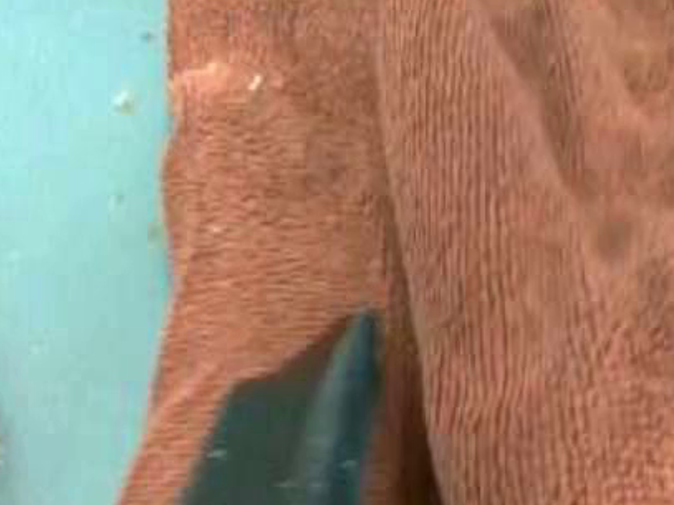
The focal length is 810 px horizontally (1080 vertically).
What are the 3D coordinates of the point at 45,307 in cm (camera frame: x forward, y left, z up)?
(16.4, 5.4, -0.8)

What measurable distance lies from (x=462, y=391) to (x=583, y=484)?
0.060 ft

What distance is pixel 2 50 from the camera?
21.1 centimetres

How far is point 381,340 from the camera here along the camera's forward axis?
0.121m

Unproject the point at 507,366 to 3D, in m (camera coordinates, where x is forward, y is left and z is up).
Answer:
(0.097, -0.021, -0.011)

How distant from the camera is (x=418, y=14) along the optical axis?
128mm

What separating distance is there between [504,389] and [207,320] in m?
0.052

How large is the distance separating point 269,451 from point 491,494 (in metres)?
0.026

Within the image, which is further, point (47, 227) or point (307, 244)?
point (47, 227)

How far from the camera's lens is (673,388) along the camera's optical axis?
93 millimetres

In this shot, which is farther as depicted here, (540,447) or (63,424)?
(63,424)

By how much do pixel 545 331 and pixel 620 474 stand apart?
17 millimetres

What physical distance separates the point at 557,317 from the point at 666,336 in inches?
0.56

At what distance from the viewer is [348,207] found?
133 mm

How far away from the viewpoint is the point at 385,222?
0.428ft

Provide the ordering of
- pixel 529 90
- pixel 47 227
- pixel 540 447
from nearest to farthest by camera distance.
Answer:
pixel 540 447, pixel 529 90, pixel 47 227

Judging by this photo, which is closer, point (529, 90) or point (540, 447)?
point (540, 447)

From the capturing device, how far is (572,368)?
95mm

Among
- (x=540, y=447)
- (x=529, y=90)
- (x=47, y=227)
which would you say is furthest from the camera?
(x=47, y=227)

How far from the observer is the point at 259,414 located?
0.101 metres

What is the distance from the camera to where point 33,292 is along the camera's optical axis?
16.7cm

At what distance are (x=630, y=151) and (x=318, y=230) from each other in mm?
50

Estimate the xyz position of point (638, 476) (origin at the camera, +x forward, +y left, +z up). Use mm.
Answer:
(87, -35, -19)
